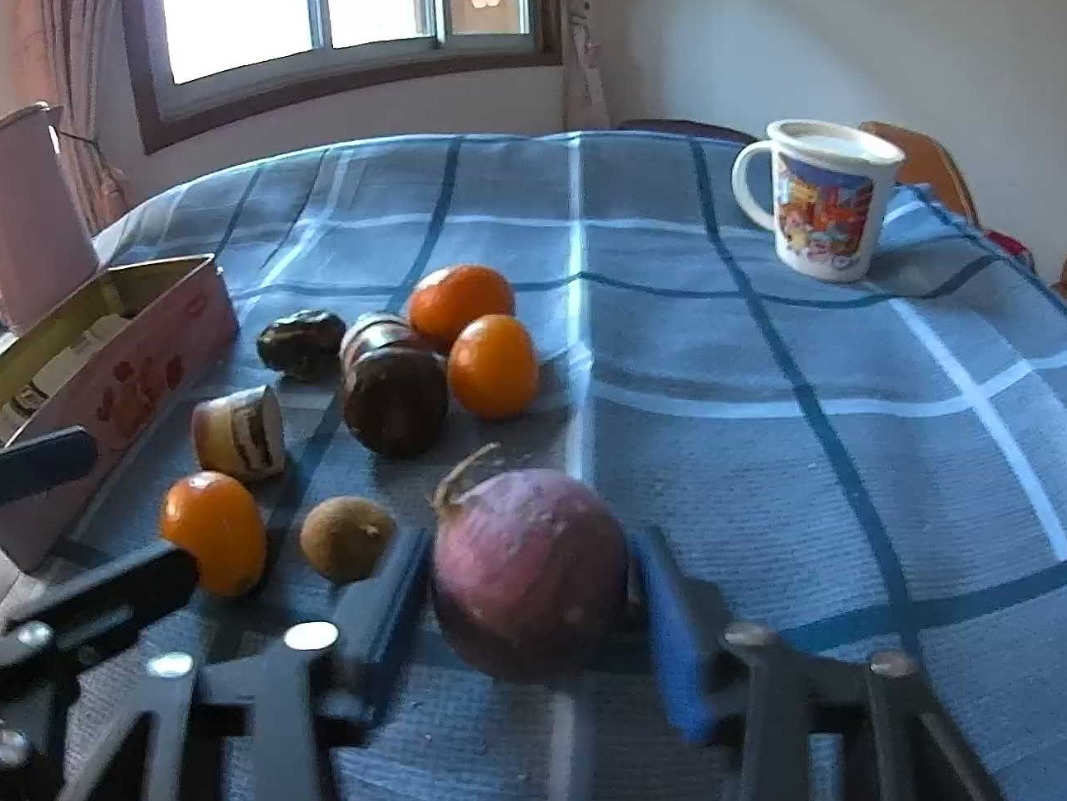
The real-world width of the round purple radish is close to 41 millimeters.
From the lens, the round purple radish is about 96 millimeters away.
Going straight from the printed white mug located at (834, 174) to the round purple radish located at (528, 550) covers 292 millimeters.
